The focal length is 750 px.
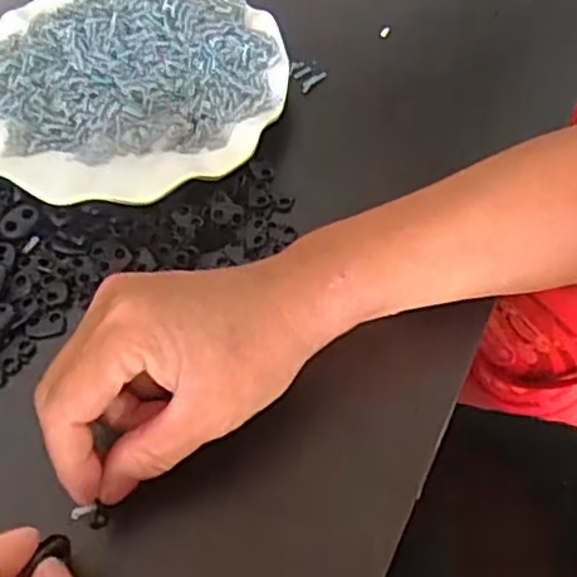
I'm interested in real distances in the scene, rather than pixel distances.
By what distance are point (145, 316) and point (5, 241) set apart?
0.146m

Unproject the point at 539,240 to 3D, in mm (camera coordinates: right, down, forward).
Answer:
(115, -22, 336)

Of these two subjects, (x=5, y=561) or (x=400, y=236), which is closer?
(x=5, y=561)

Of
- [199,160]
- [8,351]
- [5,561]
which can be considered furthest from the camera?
[199,160]

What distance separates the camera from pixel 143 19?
45.2 centimetres

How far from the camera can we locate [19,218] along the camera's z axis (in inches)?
15.68

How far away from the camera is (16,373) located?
36.9 cm

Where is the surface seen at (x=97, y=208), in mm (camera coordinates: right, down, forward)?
(-99, -43, 399)

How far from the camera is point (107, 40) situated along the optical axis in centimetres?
44.7

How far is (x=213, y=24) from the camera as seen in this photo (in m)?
0.450

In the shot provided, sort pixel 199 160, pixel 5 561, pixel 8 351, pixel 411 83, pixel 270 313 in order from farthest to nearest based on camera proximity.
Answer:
pixel 411 83 > pixel 199 160 > pixel 8 351 > pixel 270 313 > pixel 5 561

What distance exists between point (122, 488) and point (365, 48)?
1.142ft

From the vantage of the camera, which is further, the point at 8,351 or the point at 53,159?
the point at 53,159

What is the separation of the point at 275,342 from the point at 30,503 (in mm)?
138

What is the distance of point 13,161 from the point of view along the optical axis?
0.412m

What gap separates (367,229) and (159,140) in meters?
0.158

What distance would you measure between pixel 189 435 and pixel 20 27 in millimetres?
299

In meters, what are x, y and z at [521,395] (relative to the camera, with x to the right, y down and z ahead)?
(0.330, 0.148, 1.066)

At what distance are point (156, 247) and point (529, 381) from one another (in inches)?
28.22

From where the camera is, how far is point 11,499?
1.157 ft

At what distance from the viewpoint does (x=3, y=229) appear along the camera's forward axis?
0.397m

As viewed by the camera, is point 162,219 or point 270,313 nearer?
point 270,313

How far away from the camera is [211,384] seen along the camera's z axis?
299 millimetres
